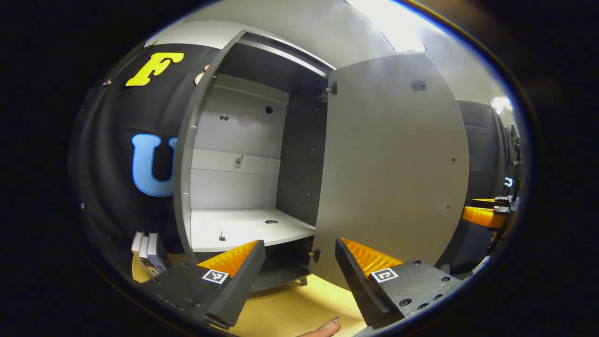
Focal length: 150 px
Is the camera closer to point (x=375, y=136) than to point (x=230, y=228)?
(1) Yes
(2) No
(1)
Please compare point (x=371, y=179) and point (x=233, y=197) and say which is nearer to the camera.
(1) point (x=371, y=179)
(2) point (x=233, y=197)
(1)
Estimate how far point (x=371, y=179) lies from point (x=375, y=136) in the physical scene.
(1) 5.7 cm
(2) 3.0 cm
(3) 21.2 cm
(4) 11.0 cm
(4)
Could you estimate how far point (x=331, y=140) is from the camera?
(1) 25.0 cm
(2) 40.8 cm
(2)
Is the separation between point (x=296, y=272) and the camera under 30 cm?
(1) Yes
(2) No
(2)
